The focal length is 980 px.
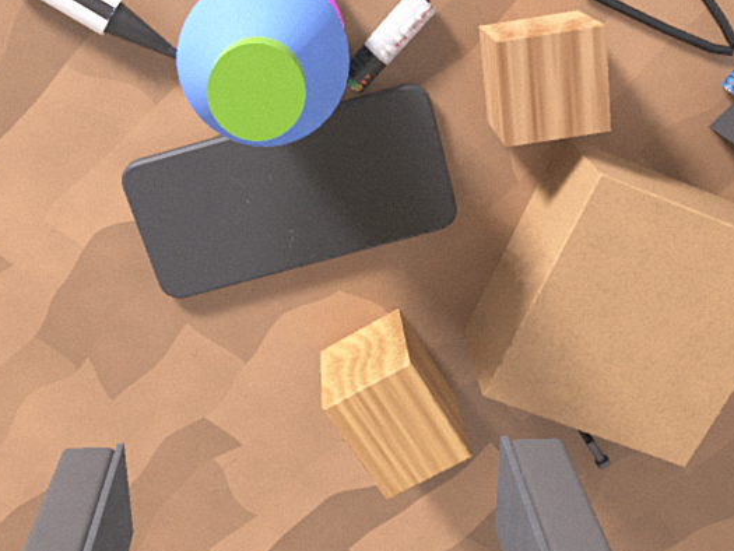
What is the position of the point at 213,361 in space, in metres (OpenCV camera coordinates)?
(-0.081, 0.045, 0.510)

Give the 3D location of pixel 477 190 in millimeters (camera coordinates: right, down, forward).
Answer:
(54, -41, 481)

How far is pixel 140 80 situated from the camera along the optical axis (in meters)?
0.451

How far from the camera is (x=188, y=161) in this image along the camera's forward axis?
0.459m

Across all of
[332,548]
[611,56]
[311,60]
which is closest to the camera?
[311,60]

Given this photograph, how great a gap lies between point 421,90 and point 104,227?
16.9 centimetres

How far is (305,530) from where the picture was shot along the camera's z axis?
55.4cm

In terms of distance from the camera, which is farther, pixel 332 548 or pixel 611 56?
pixel 332 548

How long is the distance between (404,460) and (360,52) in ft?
0.631

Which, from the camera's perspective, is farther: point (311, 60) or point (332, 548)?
point (332, 548)

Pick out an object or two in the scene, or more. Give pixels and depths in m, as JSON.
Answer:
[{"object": "battery", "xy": [389, 39], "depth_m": 0.436}, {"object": "phone", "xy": [292, 195], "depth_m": 0.468}, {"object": "bottle", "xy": [264, 51], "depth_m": 0.289}, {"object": "block", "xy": [392, 404], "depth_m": 0.457}, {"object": "box", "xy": [629, 302], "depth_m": 0.437}, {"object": "cube", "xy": [545, 77], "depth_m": 0.416}]

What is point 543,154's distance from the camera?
0.476 m

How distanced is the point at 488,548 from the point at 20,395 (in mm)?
275

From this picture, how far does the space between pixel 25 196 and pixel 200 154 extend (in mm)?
91

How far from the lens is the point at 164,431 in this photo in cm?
52.4

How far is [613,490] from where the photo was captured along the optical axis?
55.4 centimetres

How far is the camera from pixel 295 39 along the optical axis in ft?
1.023

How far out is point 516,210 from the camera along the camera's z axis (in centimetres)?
48.6
